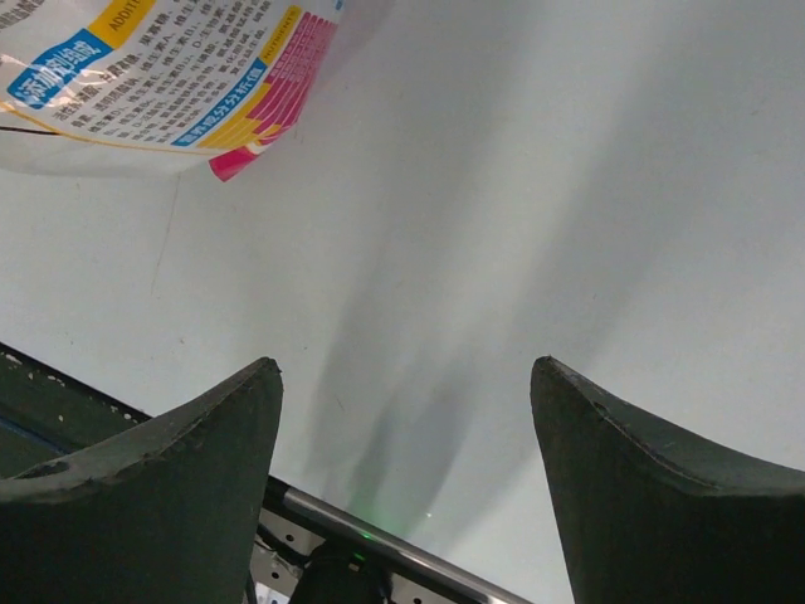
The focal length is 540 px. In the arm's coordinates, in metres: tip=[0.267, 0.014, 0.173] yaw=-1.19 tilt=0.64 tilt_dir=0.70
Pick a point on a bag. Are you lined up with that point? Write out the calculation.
Bag: pixel (88, 87)
Spot straight below the gripper: (474, 254)
Offset right in the picture ≈ -0.099 m
Offset up in the picture ≈ 0.077 m
Picture right, in the arm's axes = (cos(yaw), sin(yaw)) = (cos(-1.19), sin(-1.19)) = (0.372, -0.928)
Picture up, in the arm's axes = (-sin(yaw), cos(yaw)) = (0.928, 0.372)
Move = offset right × picture right + offset up × picture up = -0.099 × (0.372, -0.928) + 0.077 × (0.928, 0.372) = (0.035, 0.121) m
New position = tip + move = (0.267, 0.014) + (0.035, 0.121) = (0.302, 0.135) m
Length of the move = √(0.035² + 0.121²) = 0.126 m
Lined up (within 0.02 m)? 0.126 ≥ 0.02, so no
